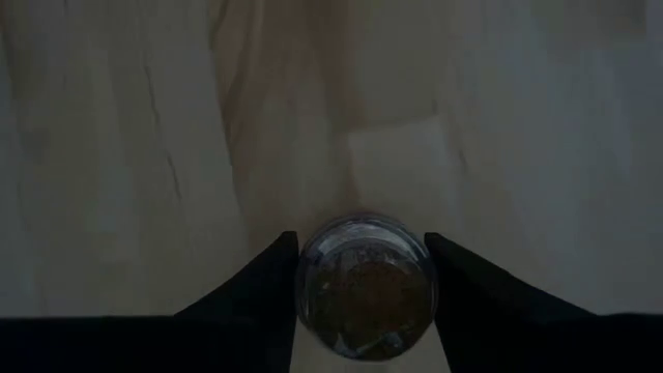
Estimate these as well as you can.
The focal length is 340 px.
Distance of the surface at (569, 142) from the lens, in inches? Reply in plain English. Relative to the camera, the surface at (569, 142) sits at a depth of 5.5 inches.
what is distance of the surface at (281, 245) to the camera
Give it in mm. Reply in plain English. Relative to the camera, the surface at (281, 245) sits at a depth of 94 millimeters.
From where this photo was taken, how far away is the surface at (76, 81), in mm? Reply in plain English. The surface at (76, 81) has a depth from the camera of 149 millimeters.
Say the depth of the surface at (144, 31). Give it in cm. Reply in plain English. From the viewpoint of this photo, the surface at (144, 31) is 14.9 centimeters away.
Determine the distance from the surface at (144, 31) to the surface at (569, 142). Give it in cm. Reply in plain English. In the real scene, the surface at (144, 31) and the surface at (569, 142) are separated by 19.1 centimeters, point to point.
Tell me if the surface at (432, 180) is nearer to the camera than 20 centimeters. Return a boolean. true
